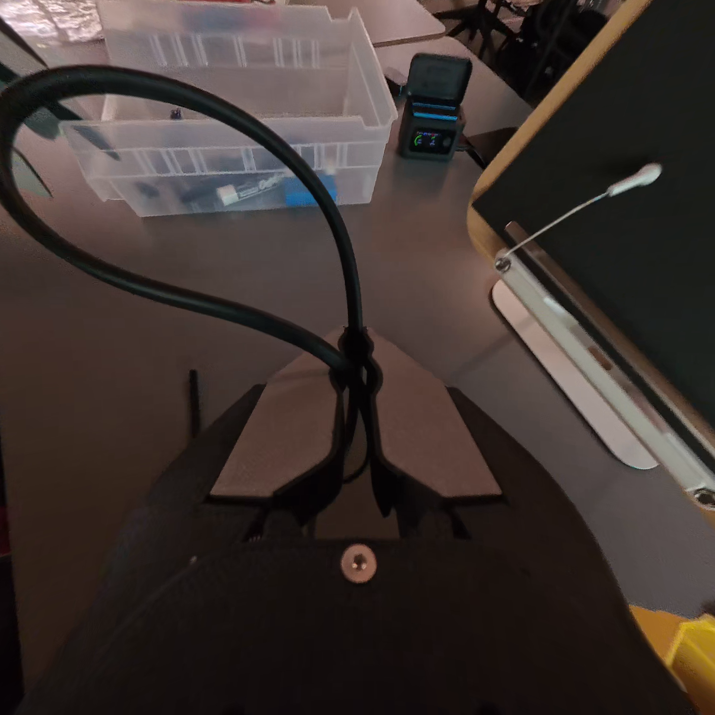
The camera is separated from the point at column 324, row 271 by 33 cm.
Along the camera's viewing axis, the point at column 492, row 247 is 25 cm out.
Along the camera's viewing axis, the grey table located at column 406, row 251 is 35 cm out.
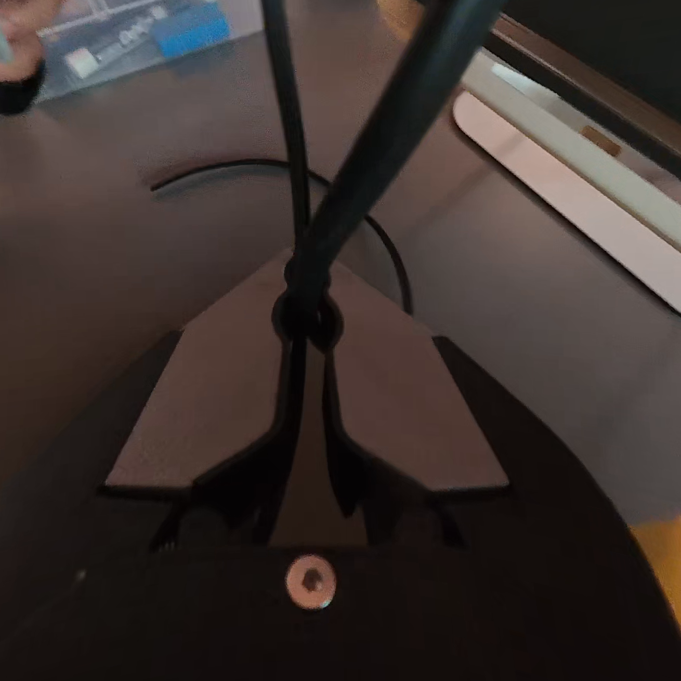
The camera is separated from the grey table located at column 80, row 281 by 26 cm.
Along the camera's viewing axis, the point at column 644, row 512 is 22 cm out.
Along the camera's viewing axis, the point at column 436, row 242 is 27 cm out.
